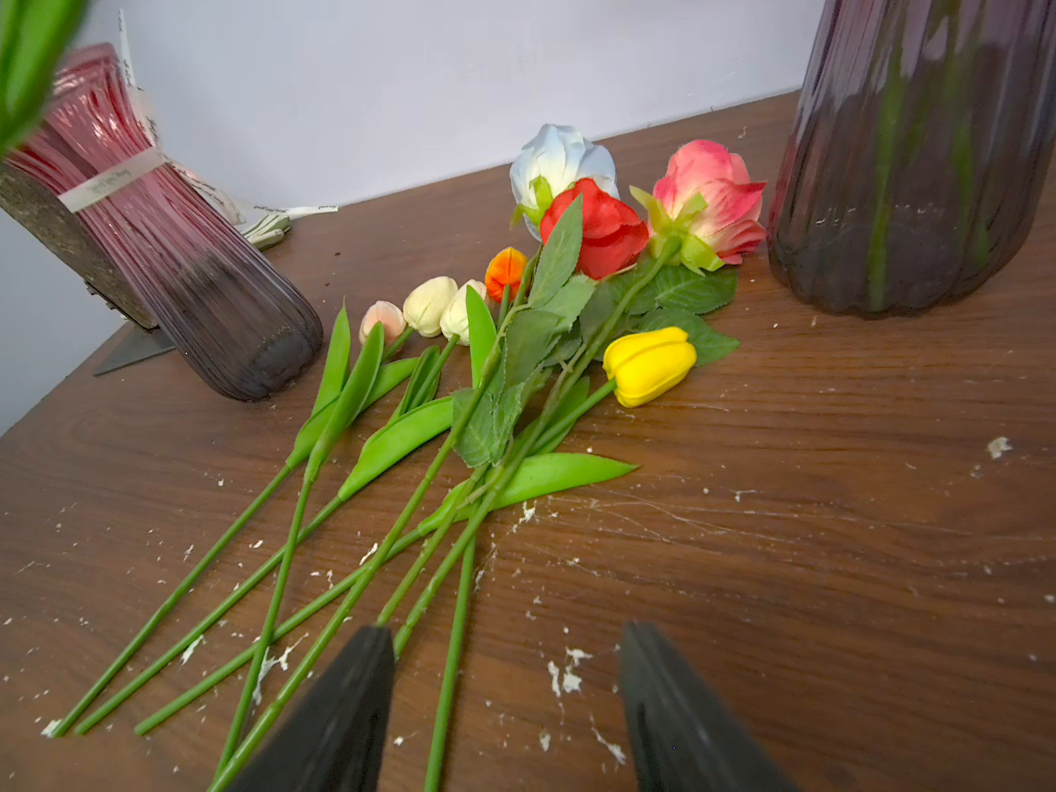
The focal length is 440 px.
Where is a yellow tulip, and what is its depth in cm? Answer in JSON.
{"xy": [649, 361], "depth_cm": 22.2}
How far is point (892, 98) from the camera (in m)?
0.169
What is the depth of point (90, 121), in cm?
26.2
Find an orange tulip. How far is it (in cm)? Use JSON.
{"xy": [508, 265], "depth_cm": 31.4}
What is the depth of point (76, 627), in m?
0.291
